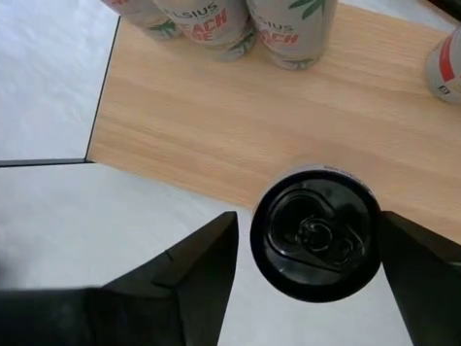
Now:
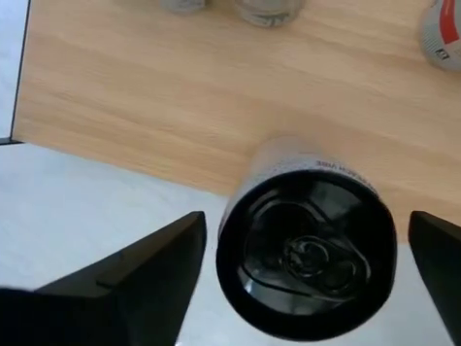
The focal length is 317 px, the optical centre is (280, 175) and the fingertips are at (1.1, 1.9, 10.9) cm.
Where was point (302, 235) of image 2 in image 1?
[313, 218]
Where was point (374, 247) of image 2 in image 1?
[366, 231]
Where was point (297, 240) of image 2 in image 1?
[309, 222]
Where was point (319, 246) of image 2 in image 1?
[325, 227]
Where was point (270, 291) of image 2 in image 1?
[288, 261]
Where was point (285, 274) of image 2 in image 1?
[300, 248]
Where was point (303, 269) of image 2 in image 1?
[313, 244]
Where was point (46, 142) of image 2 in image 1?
[113, 163]
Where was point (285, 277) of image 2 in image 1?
[300, 250]
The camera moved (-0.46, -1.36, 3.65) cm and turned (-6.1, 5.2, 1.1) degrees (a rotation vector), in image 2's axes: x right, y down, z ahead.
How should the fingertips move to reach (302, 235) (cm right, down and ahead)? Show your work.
Match in image 1: (313, 218)
Lens distortion: small
With the camera's turn undone = (313, 218) rotated by (6.1, -5.2, -1.1) degrees = (284, 183)
Parallax in y = 183 - 235 = -52 px
Pixels from centre = 183 - 175 = 8 px
Depth = (focal length * move down - pixels from centre * move ahead) / parallax = (317 * (-1.36) - 8 * 3.65) / (-52) = (-431.12 - 29.2) / (-52) = -460.32 / (-52) = 8.9 cm
Right of the camera = (x - centre x) * depth / focal length = (302 - 280) * 8.9 / 317 = 0.6 cm
Down from the camera = (y - centre y) * depth / focal length = (235 - 175) * 8.9 / 317 = 1.7 cm
From the fingertips = (right, down, depth) - fingertips = (0.6, 1.7, 8.9) - (1.1, 1.9, 10.9) = (-0.5, -0.2, -2.0) cm
Between the fingers? yes
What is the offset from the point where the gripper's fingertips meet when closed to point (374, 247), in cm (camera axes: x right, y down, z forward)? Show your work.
Match in image 1: (366, 231)
Lens distortion: small
With the camera's turn undone = (366, 231) rotated by (6.1, -5.2, -1.1) degrees = (336, 195)
Parallax in y = 195 - 247 = -52 px
Pixels from centre = 195 - 175 = 20 px
Depth = (focal length * move down - pixels from centre * move ahead) / parallax = (317 * (-1.36) - 20 * 3.65) / (-52) = (-431.12 - 73) / (-52) = -504.12 / (-52) = 9.7 cm
Right of the camera = (x - centre x) * depth / focal length = (374 - 280) * 9.7 / 317 = 2.9 cm
Down from the camera = (y - centre y) * depth / focal length = (247 - 175) * 9.7 / 317 = 2.2 cm
From the fingertips = (right, down, depth) - fingertips = (2.9, 2.2, 9.7) - (1.1, 1.9, 10.9) = (1.8, 0.3, -1.2) cm
Between the fingers? yes
